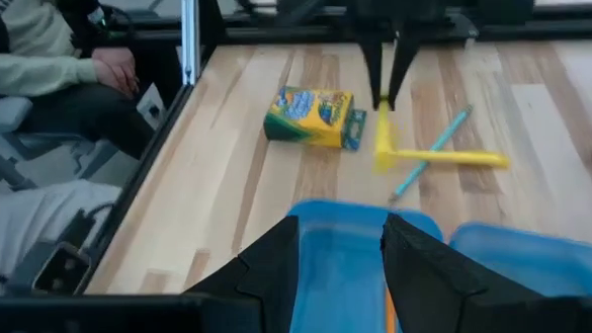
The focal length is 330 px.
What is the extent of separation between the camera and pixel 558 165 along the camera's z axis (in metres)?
0.341

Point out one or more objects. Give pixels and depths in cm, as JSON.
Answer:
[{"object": "seated person", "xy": [44, 51], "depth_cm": 59.9}]

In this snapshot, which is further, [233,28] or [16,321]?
[233,28]

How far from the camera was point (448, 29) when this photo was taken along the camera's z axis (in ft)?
1.612

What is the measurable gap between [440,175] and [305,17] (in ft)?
0.717

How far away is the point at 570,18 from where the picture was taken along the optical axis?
1.614 feet

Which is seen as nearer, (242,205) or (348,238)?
(348,238)

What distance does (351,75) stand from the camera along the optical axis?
0.484 metres

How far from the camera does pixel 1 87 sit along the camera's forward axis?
592mm

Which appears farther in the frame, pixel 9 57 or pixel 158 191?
pixel 9 57

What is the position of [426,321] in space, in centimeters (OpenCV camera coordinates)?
(2.9, 3.5, 7.1)

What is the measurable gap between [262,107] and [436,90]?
0.240 m

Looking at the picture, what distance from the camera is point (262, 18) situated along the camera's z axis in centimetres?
58.8

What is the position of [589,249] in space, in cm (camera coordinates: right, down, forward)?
(25.0, 7.1, 26.4)

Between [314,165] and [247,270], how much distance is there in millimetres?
318

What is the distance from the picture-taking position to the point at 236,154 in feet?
1.342

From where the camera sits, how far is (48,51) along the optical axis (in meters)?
0.602

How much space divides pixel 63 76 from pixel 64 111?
0.062 metres
